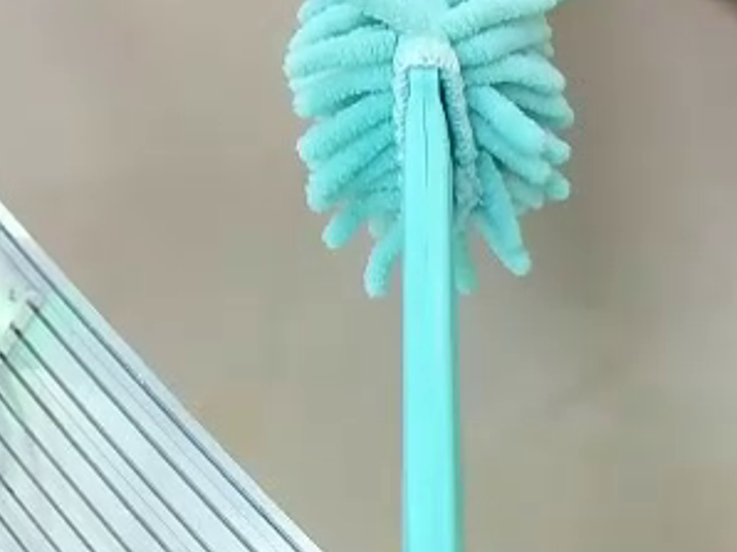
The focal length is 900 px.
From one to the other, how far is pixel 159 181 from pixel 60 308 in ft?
0.81

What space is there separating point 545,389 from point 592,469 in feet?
0.17

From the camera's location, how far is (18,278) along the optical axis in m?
0.80

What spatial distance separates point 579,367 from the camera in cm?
49.4

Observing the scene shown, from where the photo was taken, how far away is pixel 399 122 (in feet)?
0.63

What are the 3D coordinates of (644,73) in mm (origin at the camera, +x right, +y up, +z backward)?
(160, 121, -499)

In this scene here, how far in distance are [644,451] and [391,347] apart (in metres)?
0.16

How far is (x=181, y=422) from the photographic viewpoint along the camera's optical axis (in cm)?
72.6

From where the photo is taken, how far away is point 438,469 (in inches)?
5.86

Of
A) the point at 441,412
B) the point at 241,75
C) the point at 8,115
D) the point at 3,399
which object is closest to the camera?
the point at 441,412

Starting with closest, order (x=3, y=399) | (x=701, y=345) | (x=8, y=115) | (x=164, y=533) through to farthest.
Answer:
(x=701, y=345) < (x=8, y=115) < (x=164, y=533) < (x=3, y=399)

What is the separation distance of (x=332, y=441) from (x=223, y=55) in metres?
0.27

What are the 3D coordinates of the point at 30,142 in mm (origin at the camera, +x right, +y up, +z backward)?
(-254, 104, -639)

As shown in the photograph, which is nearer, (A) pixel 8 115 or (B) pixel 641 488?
(B) pixel 641 488

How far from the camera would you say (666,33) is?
49.6cm

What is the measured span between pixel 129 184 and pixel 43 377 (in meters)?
0.27

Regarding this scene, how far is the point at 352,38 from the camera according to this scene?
0.20 meters

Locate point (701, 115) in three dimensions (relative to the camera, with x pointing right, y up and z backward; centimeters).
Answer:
(19.0, 9.5, -48.5)

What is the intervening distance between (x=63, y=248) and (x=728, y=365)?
450 millimetres

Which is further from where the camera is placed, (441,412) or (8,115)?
(8,115)

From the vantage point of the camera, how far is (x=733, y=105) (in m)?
0.48

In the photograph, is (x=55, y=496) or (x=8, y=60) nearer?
(x=8, y=60)

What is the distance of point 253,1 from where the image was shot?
587 millimetres
